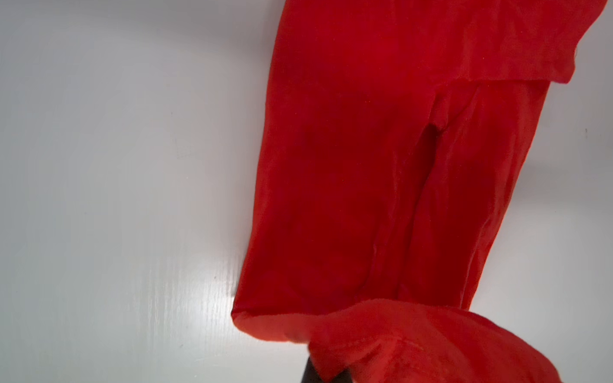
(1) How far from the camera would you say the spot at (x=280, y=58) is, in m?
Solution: around 0.198 m
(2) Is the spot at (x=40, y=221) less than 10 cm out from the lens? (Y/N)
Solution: N
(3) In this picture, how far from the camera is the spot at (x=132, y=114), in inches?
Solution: around 7.5 in
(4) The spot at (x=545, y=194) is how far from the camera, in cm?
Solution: around 27.8 cm
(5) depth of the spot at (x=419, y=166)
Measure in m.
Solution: around 0.238 m
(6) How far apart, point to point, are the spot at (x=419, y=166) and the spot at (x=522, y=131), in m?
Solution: around 0.091 m
